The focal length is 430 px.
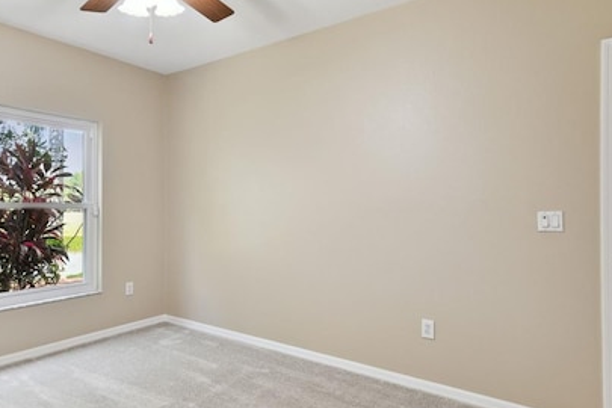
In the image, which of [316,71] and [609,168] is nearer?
[609,168]

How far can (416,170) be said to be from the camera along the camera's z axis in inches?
119

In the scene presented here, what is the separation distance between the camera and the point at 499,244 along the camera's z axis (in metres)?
2.75

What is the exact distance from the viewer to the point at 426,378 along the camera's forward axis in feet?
9.76

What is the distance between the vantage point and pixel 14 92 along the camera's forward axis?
312cm

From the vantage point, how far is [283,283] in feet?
11.9

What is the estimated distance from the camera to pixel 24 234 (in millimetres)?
3306

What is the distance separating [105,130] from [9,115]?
0.80 m

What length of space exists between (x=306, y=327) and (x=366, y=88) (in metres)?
1.90

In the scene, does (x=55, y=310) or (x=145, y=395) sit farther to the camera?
(x=55, y=310)

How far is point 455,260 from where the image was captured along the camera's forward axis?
2.89 metres

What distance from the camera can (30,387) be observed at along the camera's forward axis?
2.69m

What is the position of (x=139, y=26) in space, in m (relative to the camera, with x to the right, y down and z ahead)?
(-1.29, -1.37, 3.20)

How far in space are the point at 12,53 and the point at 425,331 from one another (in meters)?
3.64

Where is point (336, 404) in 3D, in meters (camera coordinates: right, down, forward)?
(0.17, 1.22, 2.70)

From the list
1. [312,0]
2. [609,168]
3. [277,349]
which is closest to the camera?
[609,168]

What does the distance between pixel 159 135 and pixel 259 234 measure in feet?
5.19

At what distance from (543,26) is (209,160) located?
2772mm

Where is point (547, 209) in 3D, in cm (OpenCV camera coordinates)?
(133, 3, 261)

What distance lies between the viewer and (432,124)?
9.70ft

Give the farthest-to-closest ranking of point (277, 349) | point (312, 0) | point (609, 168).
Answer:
point (277, 349), point (312, 0), point (609, 168)

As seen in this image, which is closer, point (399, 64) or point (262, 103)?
point (399, 64)

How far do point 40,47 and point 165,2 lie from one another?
6.23ft
